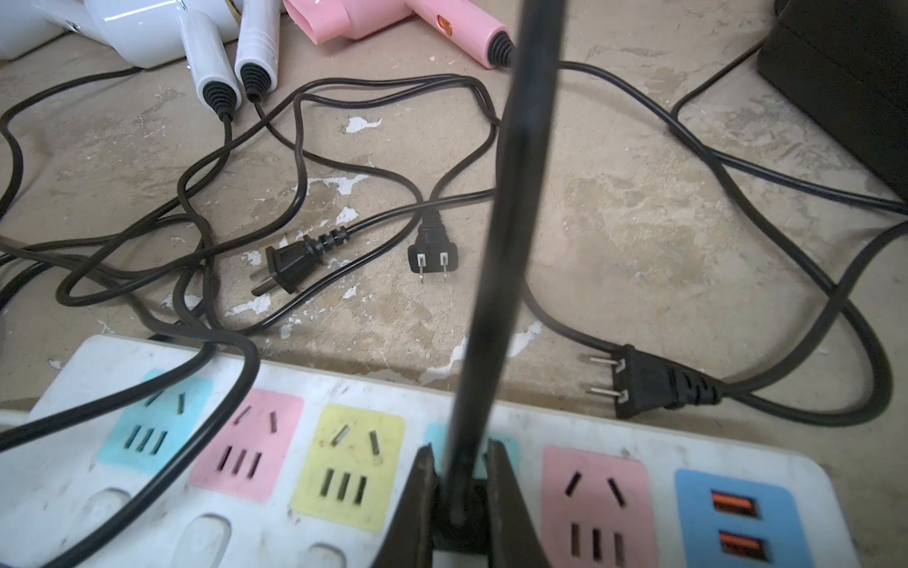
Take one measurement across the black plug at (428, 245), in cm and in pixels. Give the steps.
True size ≈ 2.5 cm
Edges: (408, 256), (447, 236)
Size in the image = sqrt((447 - 408)^2 + (256 - 236)^2) = 44 px
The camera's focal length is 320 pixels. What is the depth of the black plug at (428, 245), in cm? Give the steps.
Depth = focal length * true size / size in the image = 320 * 2.5 / 44 = 18.2 cm
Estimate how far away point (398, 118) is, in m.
0.270
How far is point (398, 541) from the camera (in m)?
0.061
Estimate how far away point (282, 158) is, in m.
0.256
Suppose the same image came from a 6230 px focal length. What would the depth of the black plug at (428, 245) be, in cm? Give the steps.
Depth = focal length * true size / size in the image = 6230 * 2.5 / 44 = 354.0 cm
